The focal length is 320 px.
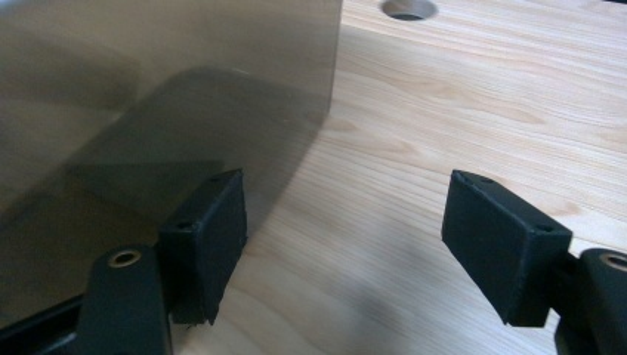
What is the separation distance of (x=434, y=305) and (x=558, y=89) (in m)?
0.18

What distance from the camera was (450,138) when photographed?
0.607 feet

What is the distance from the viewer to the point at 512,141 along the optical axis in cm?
18.2

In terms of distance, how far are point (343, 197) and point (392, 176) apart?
0.03 meters

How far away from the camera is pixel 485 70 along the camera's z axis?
225 millimetres

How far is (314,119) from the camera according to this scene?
0.649 feet

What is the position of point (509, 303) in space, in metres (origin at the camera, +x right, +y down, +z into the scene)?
(0.045, 0.029, 0.073)

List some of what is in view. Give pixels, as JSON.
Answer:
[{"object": "box wall", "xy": [148, 111]}]

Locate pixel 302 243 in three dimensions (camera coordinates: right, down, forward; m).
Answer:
(-0.005, 0.030, 0.147)

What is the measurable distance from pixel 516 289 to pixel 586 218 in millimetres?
115

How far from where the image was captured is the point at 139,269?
2.38 inches

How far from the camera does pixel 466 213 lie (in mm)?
90

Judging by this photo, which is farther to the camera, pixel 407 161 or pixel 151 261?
pixel 407 161

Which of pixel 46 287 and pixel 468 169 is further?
pixel 468 169

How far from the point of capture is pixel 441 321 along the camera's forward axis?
124 millimetres

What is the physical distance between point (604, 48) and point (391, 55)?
0.16 meters

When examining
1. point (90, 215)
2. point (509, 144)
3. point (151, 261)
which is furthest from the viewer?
point (509, 144)

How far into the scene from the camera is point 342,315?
5.00 inches
